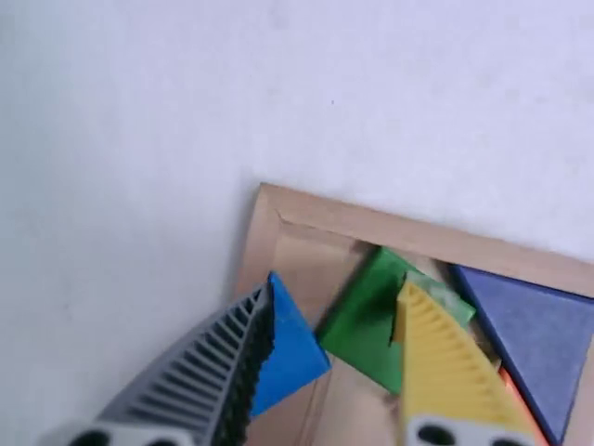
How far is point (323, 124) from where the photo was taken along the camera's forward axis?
0.434 ft

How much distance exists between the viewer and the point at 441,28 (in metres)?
0.13

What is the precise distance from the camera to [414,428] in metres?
0.08

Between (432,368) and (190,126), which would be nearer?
(432,368)

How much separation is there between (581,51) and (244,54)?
4.23 inches

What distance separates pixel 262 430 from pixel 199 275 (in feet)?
0.17

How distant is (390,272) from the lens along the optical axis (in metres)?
0.13

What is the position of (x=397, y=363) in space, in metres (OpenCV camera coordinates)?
(0.031, 0.043, 0.129)

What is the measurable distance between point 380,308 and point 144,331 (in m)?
0.07

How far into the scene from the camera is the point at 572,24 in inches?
5.26

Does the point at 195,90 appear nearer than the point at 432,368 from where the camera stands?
No

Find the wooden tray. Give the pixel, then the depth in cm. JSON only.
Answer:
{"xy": [353, 221], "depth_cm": 12.7}

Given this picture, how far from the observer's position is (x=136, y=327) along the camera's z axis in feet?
0.43

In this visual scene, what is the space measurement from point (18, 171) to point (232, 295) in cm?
7.6

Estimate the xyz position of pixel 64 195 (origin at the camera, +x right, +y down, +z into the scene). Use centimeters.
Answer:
(-7.2, -0.9, 13.0)

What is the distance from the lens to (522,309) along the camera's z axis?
0.13 metres

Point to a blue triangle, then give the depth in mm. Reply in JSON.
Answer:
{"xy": [287, 349], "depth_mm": 129}

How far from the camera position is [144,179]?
131 mm
